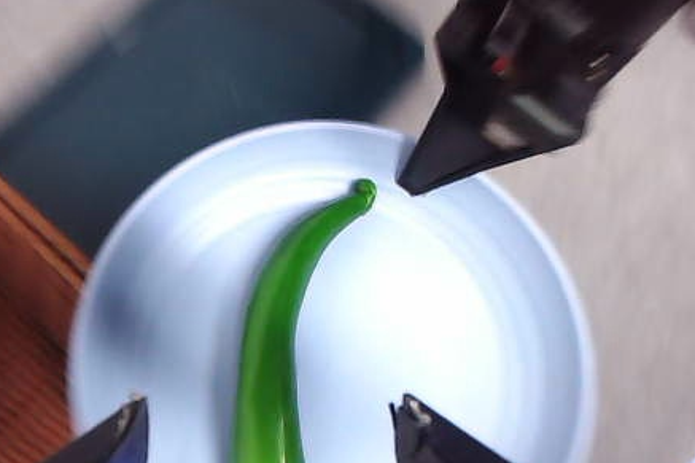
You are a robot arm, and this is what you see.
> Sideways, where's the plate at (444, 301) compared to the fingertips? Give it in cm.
right 8 cm
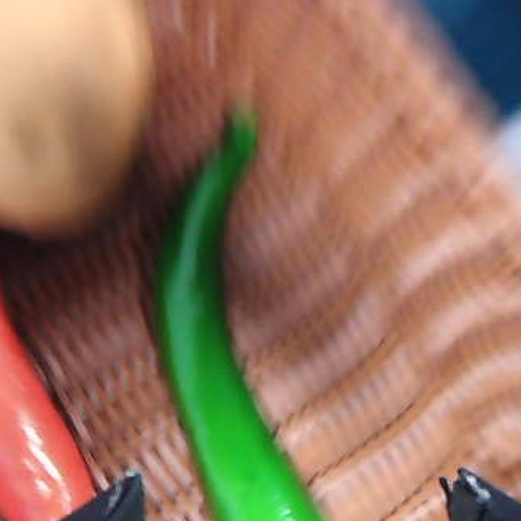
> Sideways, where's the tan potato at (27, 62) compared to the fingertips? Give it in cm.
left 7 cm
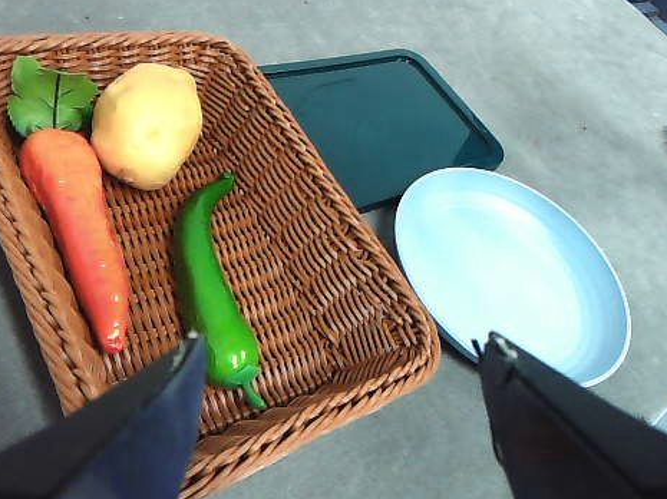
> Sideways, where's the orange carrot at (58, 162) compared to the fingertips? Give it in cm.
left 16 cm
